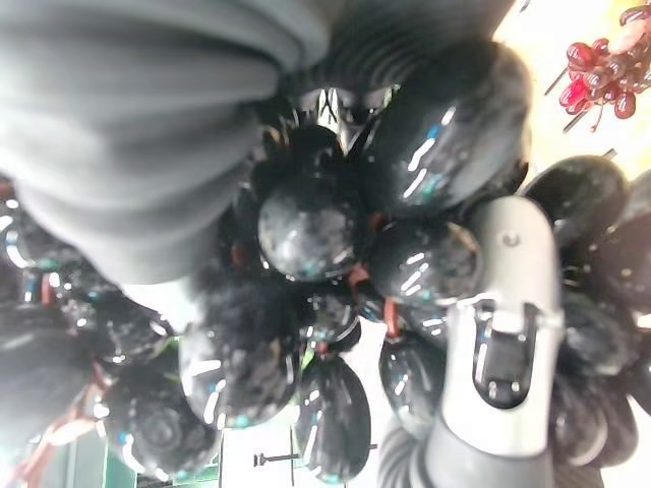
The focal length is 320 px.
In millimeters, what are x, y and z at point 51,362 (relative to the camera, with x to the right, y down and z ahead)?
(-61, 25, 77)

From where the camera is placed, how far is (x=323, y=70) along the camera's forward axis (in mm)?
68

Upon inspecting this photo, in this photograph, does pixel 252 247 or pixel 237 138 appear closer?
pixel 237 138

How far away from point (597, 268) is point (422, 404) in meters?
0.056

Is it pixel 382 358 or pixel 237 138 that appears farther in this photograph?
pixel 382 358

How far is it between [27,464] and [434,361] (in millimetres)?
105

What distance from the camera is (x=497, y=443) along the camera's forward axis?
0.216 feet

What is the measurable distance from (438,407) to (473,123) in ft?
0.197

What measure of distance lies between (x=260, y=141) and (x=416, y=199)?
34 millimetres

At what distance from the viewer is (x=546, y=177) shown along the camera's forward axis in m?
0.091

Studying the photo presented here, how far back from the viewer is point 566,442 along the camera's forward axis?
0.071 metres

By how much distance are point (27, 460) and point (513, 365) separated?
0.382ft

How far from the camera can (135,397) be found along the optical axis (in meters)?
0.085

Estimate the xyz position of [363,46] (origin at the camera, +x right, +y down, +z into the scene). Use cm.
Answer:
(1.1, -4.1, 6.4)

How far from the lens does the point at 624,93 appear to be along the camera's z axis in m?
0.337

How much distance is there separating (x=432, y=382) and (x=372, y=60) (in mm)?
73

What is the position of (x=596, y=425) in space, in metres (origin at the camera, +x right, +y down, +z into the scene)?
(0.066, 0.038, 0.073)

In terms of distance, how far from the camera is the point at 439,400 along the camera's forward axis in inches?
2.93

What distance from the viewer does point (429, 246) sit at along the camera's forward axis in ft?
0.215

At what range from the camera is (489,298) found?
0.066m
